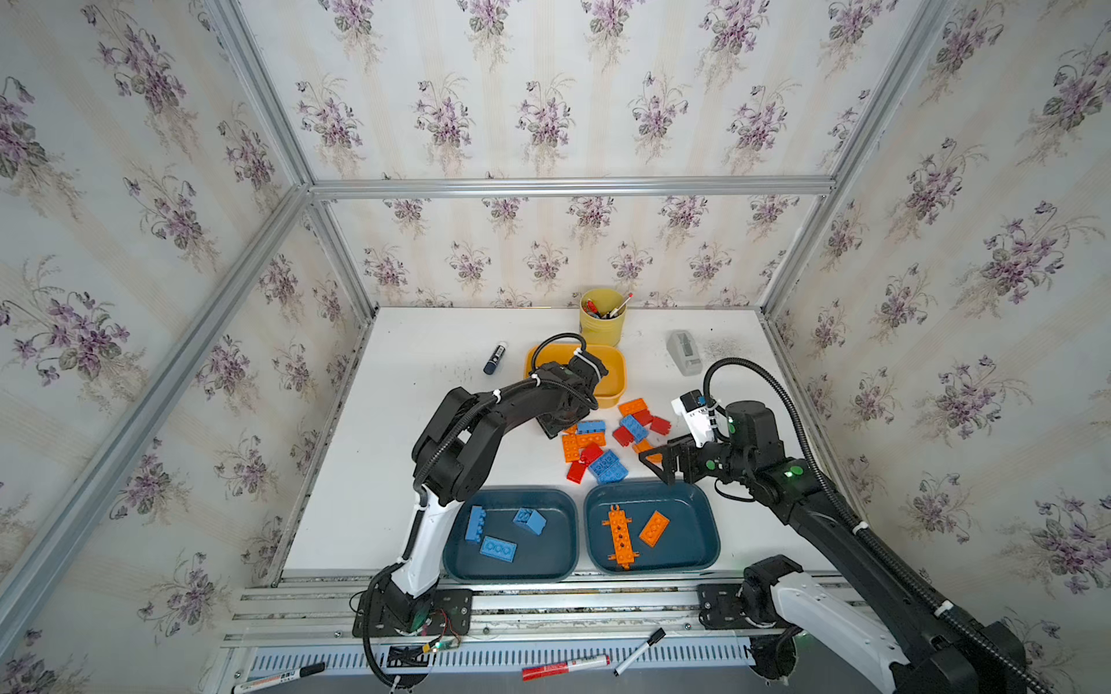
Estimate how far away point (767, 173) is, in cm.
99.6
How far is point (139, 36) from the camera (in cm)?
59.1
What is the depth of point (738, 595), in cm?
74.7
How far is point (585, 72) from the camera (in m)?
0.833
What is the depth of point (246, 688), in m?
0.659
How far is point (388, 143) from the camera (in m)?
0.917
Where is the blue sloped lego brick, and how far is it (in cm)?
(532, 519), 81.4 cm
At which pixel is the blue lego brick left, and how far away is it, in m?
(501, 549), 0.804 m
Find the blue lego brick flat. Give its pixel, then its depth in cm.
(474, 534), 79.8 cm
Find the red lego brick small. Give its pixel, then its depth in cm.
(576, 471), 91.4 cm
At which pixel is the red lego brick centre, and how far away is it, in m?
(592, 451), 0.933 m
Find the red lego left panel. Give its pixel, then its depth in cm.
(621, 434), 97.0 cm
